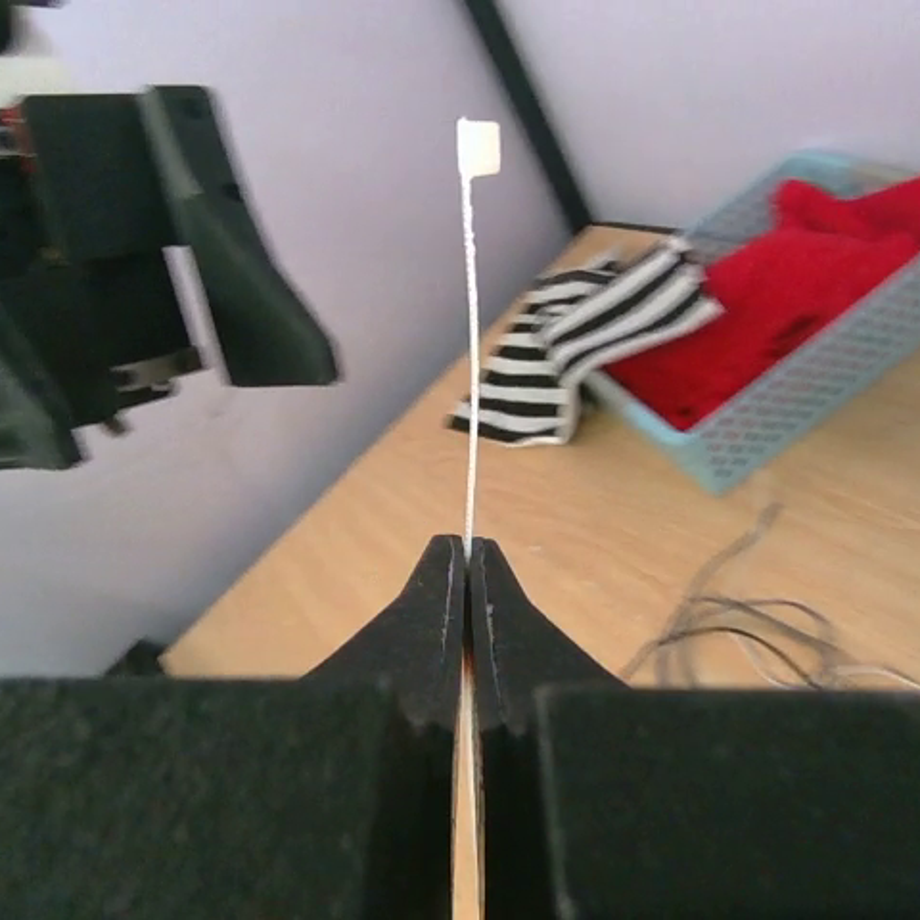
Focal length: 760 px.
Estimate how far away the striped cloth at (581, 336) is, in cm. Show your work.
Actual size ≈ 26.2 cm
Endpoints: (479, 421), (691, 246)
Size in pixels = √((691 − 479)² + (421 − 246)²) = 275 px
Depth = focal length × actual size / size in pixels = 760 × 26.2 / 275 = 72.4 cm
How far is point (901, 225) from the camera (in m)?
0.570
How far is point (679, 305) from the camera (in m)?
0.629
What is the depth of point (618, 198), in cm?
91.3
